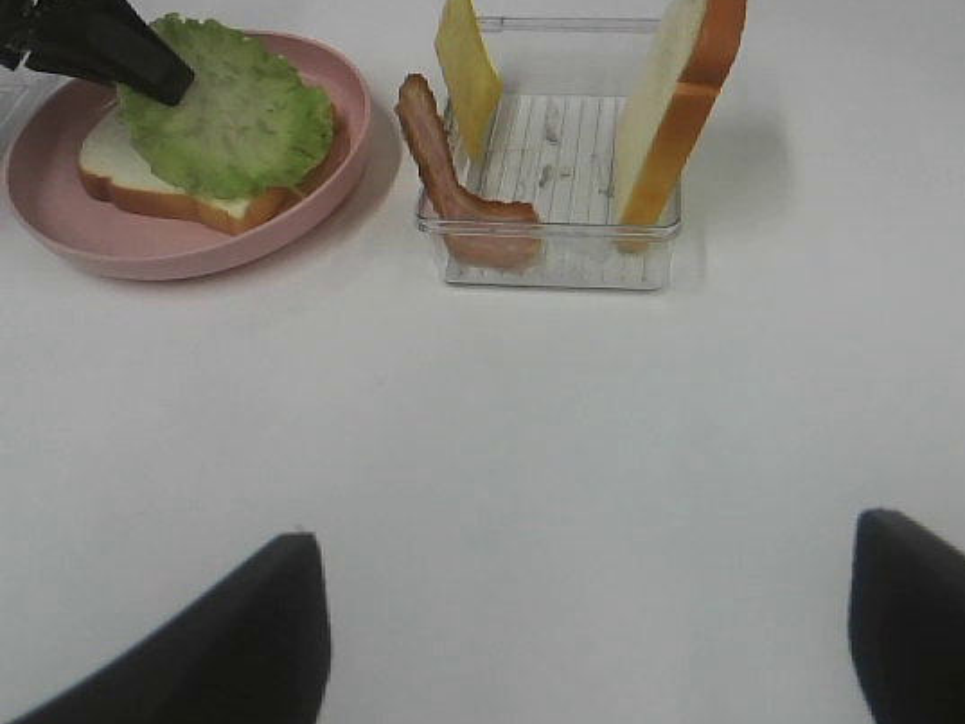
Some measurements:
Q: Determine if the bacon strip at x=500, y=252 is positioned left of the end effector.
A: yes
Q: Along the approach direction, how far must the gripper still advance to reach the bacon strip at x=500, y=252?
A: Close to 34.2 cm.
